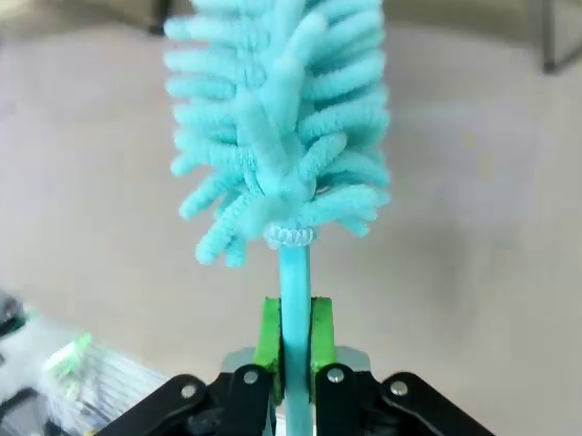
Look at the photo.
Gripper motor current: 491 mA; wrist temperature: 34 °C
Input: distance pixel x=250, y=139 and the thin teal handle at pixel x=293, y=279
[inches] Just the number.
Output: 1.8
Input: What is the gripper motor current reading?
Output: The gripper motor current is 491 mA.
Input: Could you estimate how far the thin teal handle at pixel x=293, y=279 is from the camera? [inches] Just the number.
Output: 4.6
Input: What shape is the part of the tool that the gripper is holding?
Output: A long, straight stick
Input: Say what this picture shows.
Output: A robot gripper with green finger pads is holding a teal fluffy duster upright by its handle.
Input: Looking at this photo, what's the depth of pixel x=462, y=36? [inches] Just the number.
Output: 11.9
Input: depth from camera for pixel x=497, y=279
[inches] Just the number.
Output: 12.9
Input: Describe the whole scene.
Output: A black gripper with green pads holds a teal duster with a fluffy, many-fingered head above a pale, blurry floor. Dark legs, perhaps of furniture, show near the top edge. At the lower left there is a blurry, whitish, shiny area with some green and black bits.
